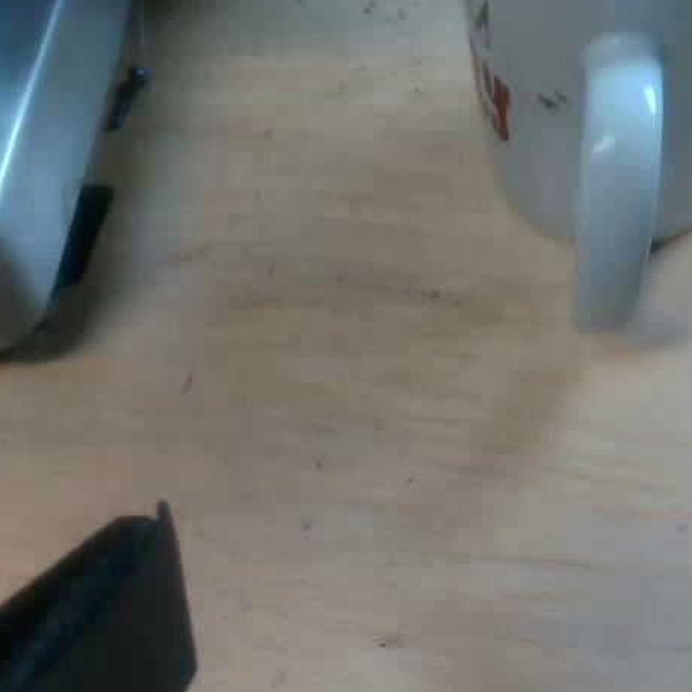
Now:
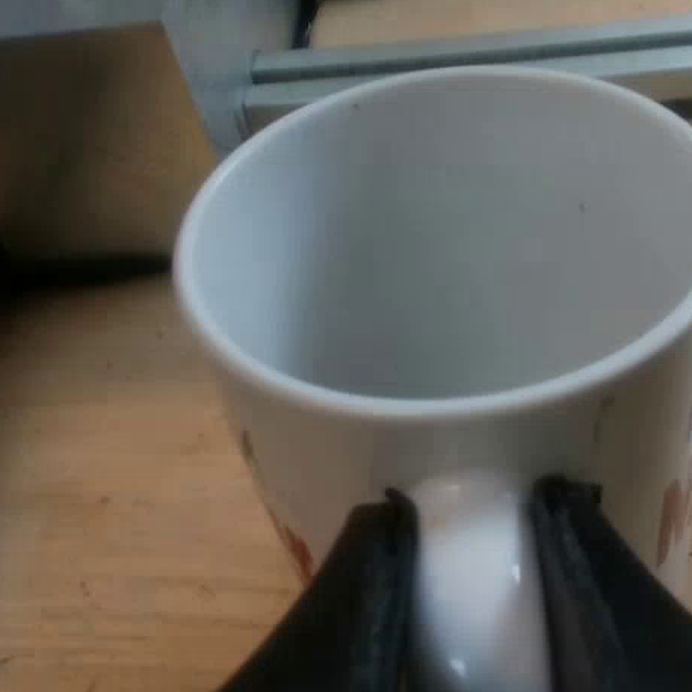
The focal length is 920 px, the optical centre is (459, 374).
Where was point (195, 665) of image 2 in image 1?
[350, 253]
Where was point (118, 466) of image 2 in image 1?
[276, 107]
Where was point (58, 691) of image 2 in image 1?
[249, 267]
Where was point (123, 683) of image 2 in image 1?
[297, 263]
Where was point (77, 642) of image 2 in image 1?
[260, 235]
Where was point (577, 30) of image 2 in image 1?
out of view
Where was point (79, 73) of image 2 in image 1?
out of view
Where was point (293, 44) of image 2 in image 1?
out of view
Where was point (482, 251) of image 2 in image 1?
out of view
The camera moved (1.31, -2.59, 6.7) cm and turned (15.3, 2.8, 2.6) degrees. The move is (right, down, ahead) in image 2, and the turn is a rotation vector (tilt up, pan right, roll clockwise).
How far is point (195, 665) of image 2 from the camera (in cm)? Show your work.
Same point in image 1: (350, 253)
Lens distortion: small
With the camera's turn undone = (350, 253) rotated by (-15.3, -2.8, -2.6) degrees = (304, 506)
Disparity in y = 506 - 665 = -159 px
Pixels from centre = 506 - 374 = 132 px
Depth = (focal length * move down - pixels from centre * move ahead) / disparity = (920 * (-2.59) - 132 * 6.7) / (-159) = (-2382.8 - 884.4) / (-159) = -3267.2 / (-159) = 20.5 cm
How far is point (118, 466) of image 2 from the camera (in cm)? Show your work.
Same point in image 1: (276, 107)
Lens distortion: small
With the camera's turn undone = (276, 107) rotated by (-15.3, -2.8, -2.6) degrees = (230, 368)
Disparity in x = 230 - 118 = 112 px
Pixels from centre = 230 - 459 = -229 px
Depth = (focal length * move right - pixels from centre * move ahead) / disparity = (920 * 1.31 - (-229) * 6.7) / 112 = (1205.2 - (-1534.3)) / 112 = 2739.5 / 112 = 24.5 cm
